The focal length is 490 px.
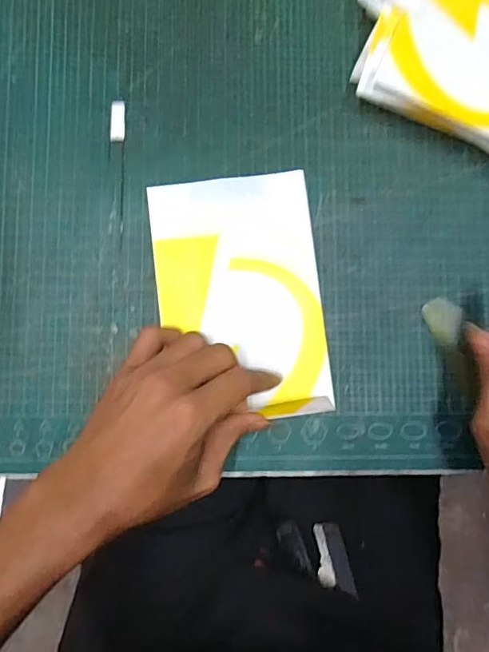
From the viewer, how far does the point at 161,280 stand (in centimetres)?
35.8

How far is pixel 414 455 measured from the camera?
13.88 inches

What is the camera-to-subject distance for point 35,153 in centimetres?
36.2

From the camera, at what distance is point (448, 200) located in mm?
373

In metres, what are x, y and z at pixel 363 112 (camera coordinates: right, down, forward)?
(0.091, -0.164, 0.378)

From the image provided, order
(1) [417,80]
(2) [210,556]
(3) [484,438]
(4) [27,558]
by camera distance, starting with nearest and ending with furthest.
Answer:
(4) [27,558], (3) [484,438], (1) [417,80], (2) [210,556]

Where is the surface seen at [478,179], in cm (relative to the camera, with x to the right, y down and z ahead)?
(17.8, -11.2, 37.6)

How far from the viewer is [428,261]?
36.7cm

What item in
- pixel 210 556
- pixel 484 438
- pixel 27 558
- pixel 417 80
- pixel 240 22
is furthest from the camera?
pixel 210 556

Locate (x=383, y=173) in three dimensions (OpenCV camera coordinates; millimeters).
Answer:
(106, -115, 374)

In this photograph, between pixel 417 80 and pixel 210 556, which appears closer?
pixel 417 80

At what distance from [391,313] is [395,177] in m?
0.10

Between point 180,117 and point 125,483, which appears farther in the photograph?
point 180,117

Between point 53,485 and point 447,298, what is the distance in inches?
11.61

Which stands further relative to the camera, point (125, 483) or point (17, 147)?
point (17, 147)

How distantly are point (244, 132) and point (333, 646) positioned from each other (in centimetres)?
41.8

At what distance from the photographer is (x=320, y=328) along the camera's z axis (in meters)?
0.36

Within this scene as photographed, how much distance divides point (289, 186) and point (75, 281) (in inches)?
6.77

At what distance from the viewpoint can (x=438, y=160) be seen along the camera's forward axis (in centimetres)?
37.7

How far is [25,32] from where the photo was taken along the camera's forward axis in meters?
0.37

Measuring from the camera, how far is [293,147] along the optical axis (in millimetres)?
373

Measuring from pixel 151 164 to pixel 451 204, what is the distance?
0.23 meters

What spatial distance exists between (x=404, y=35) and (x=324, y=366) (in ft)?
0.79
